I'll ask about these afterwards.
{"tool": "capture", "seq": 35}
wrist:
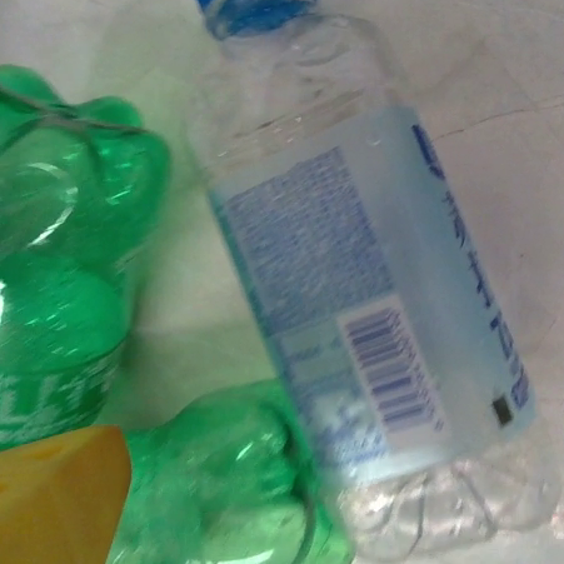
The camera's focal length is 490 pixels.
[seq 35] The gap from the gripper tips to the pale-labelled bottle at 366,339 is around 2.3cm.
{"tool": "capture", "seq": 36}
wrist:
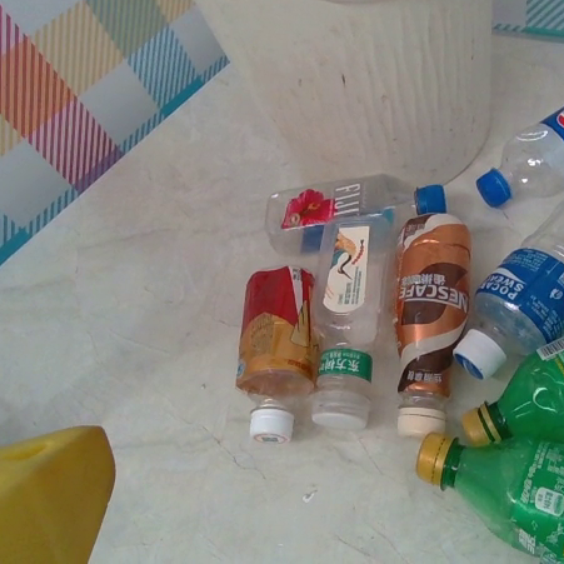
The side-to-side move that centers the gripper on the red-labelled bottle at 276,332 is 5.5cm to the left.
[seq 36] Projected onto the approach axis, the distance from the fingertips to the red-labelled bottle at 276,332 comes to 23.6cm.
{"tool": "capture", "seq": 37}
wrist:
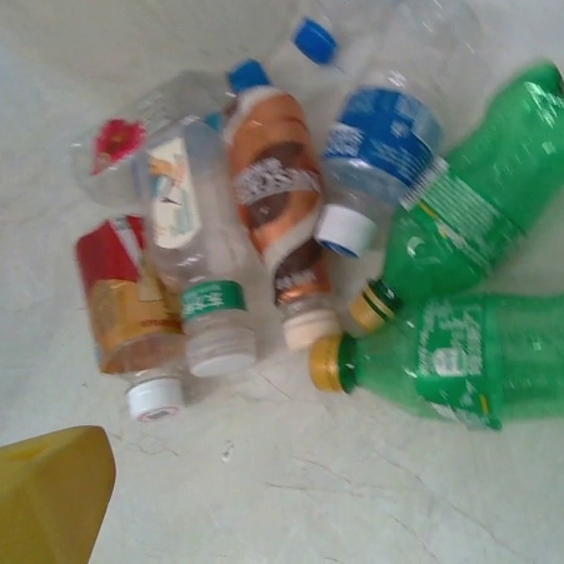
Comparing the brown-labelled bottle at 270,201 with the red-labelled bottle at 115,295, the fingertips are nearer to the brown-labelled bottle.
